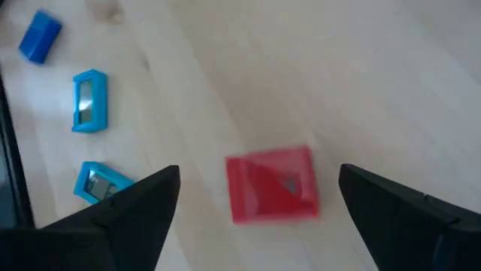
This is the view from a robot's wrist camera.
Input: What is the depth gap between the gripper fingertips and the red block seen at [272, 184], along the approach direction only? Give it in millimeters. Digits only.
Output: 37
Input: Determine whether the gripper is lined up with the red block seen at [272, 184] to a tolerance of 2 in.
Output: yes
